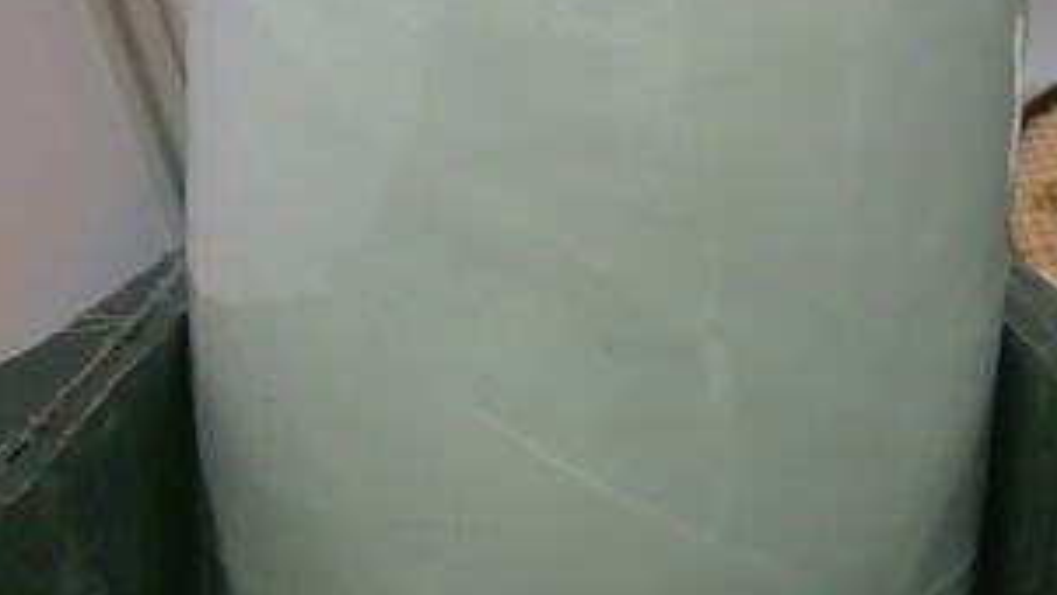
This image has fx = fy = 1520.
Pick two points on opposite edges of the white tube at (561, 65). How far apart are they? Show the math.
Physical size ≈ 5.3 cm
Opposite edges: (193, 64), (1012, 68)
Apparent size = √((1012 − 193)² + (68 − 64)²) = 819 px
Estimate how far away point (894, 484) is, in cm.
9.8
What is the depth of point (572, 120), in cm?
8.7
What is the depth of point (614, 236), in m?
0.088
